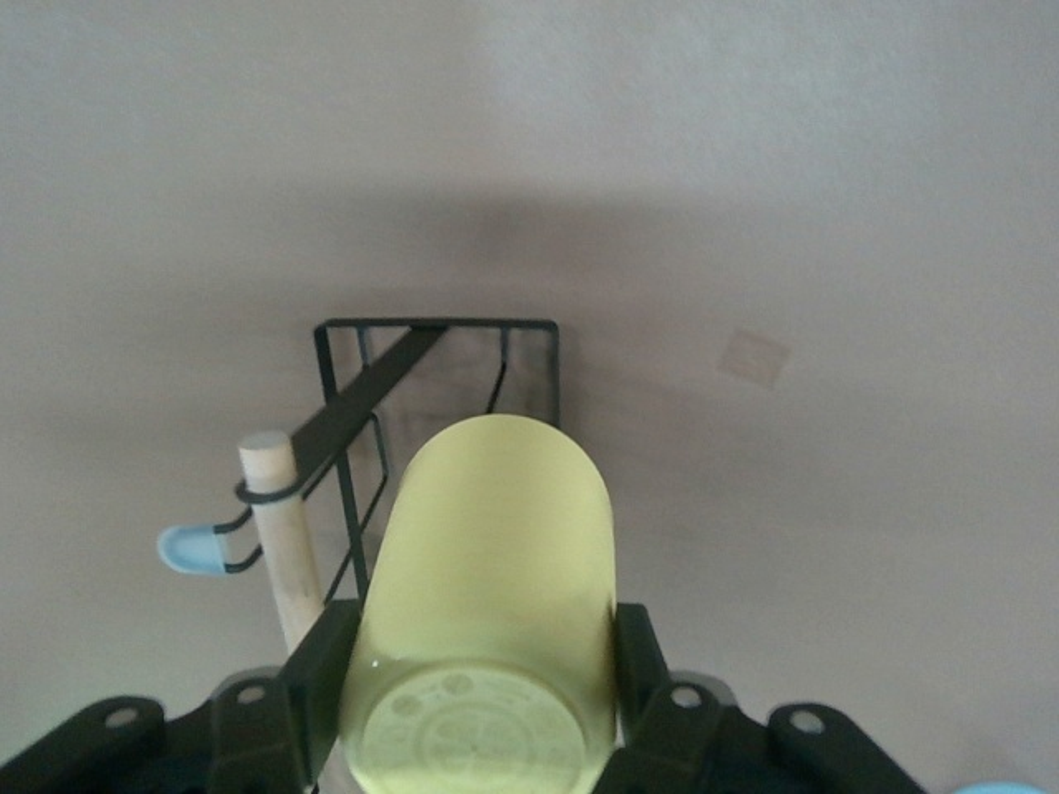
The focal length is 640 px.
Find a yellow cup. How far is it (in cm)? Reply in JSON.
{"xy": [480, 690], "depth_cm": 11.9}
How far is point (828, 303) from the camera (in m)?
0.30
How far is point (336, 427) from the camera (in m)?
0.22
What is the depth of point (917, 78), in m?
0.27
